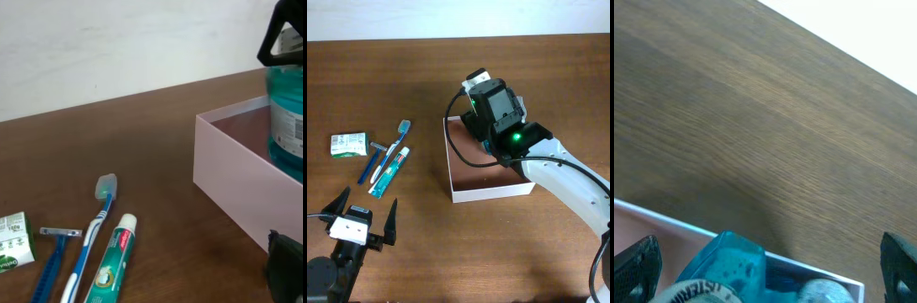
Measured along the approach axis, the fingertips are short of the teal mouthwash bottle located at [298, 125] by 23.8 centimetres.
The left/right gap between the gripper fingers and the teal mouthwash bottle located at [298, 125] measures 19.5 centimetres to the right.
